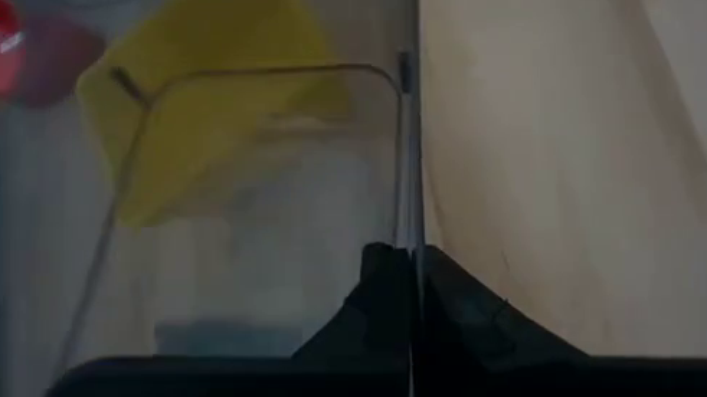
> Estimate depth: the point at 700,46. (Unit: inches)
Approx. 9.3 in.
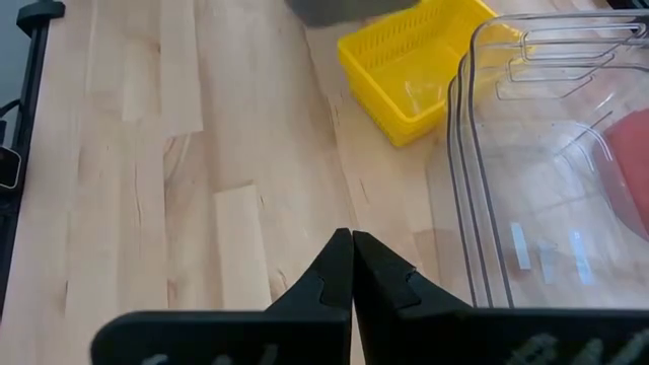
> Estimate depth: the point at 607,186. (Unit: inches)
Approx. 12.5 in.
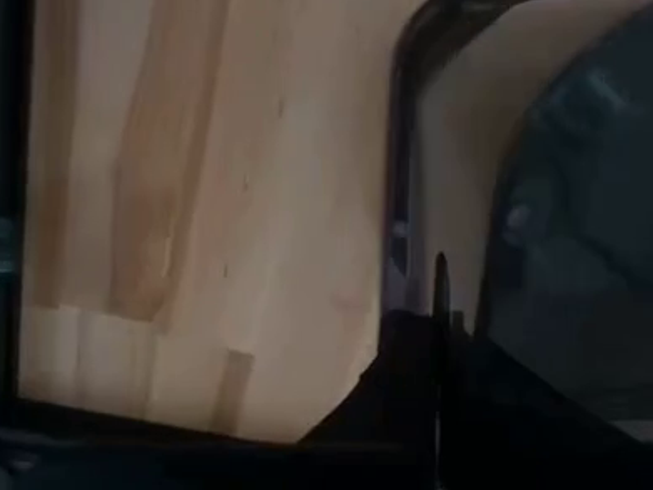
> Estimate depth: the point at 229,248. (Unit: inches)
Approx. 9.8 in.
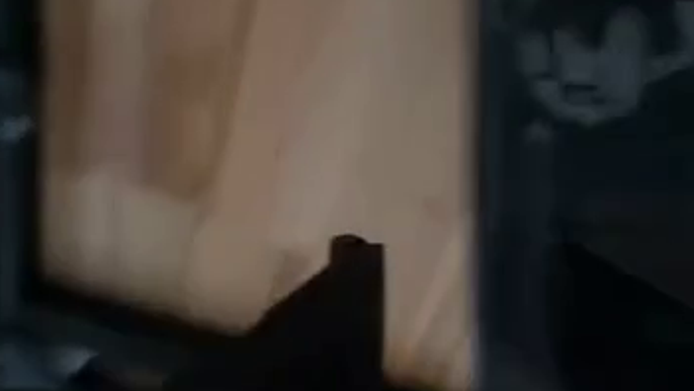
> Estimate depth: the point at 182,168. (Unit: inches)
Approx. 9.6 in.
